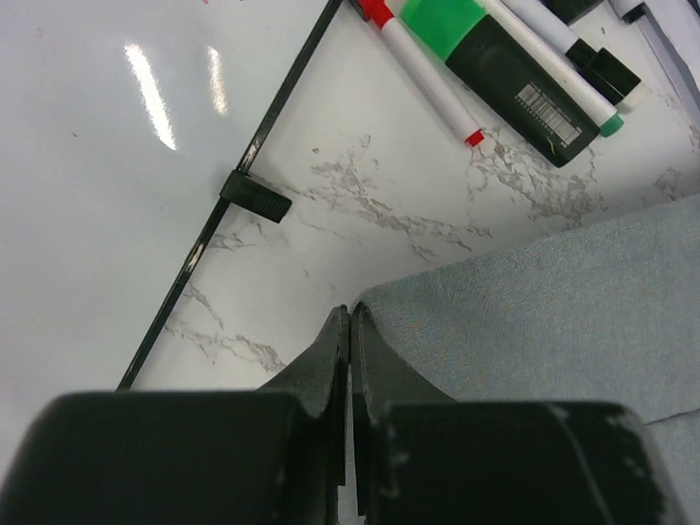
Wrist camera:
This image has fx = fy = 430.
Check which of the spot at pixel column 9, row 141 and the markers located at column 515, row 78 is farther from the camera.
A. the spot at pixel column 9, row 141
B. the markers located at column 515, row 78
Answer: B
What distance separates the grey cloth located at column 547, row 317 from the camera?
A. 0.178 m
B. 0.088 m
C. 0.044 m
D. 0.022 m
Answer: A
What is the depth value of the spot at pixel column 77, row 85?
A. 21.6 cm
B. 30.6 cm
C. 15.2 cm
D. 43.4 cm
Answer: C
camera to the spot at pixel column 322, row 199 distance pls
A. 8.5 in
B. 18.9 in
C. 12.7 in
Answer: A
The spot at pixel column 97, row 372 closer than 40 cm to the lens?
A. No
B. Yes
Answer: B
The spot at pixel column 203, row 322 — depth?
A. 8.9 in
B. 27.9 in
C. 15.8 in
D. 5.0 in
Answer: A
